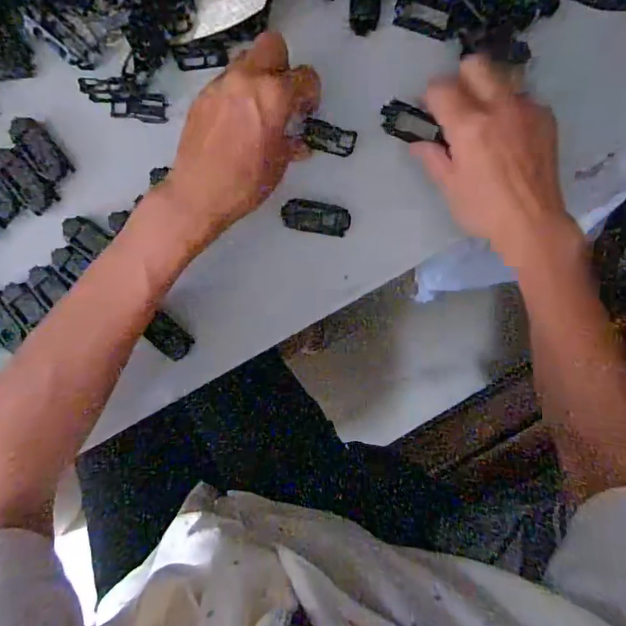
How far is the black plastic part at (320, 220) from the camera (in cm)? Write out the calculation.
Edges: (280, 211), (350, 223)
True size ~ 5.3 cm
Size in the image = sqrt((350 - 280)**2 + (223 - 211)**2) = 71 px
Focal length ~ 500 px
Depth = focal length * true size / size in the image = 500 * 5.3 / 71 = 37.3 cm
